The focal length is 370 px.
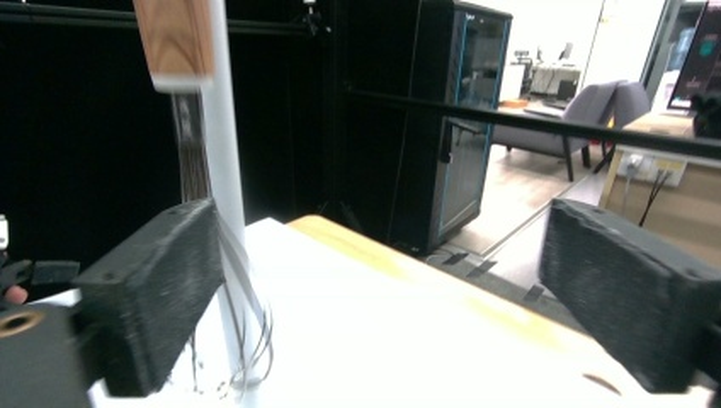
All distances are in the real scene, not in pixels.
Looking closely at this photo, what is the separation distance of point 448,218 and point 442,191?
23.5 cm

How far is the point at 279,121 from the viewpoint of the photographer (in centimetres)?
141.5

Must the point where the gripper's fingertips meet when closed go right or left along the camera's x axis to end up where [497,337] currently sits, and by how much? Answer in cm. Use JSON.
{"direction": "right", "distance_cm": 15.4}

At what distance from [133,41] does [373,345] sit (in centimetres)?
102.4

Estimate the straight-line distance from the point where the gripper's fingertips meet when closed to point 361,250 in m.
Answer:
0.534

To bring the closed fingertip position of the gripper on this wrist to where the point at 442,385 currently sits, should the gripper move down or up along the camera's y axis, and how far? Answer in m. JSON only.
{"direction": "down", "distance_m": 0.177}

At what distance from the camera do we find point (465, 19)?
4.637 feet

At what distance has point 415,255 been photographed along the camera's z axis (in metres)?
1.801

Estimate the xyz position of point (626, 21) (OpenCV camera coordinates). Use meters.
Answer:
(2.874, -1.965, 3.950)

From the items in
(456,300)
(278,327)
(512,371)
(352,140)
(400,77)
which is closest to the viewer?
(512,371)

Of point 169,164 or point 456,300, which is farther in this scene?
point 169,164

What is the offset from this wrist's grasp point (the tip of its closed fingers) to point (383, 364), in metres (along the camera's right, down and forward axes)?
(0.017, 0.167, 0.283)

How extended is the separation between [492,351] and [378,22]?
1247mm

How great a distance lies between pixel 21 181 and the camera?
2.920 feet

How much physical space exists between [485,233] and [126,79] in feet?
6.007

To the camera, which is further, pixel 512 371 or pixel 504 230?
pixel 504 230

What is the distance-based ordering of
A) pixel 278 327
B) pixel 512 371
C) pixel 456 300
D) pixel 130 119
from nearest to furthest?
1. pixel 512 371
2. pixel 278 327
3. pixel 456 300
4. pixel 130 119

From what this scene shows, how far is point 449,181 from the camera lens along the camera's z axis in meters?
1.807

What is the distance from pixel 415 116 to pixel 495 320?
1.174m

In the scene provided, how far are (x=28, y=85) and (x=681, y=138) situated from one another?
1507mm

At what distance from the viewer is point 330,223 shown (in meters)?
0.732

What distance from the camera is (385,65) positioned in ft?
4.566

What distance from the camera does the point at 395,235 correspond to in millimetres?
1822

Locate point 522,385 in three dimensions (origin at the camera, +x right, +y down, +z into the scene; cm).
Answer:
(16.6, 18.5, 37.4)

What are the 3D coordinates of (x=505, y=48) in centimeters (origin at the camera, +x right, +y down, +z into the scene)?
(73.5, -78.1, 185.1)

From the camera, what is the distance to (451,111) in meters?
1.202

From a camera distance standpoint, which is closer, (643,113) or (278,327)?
(278,327)
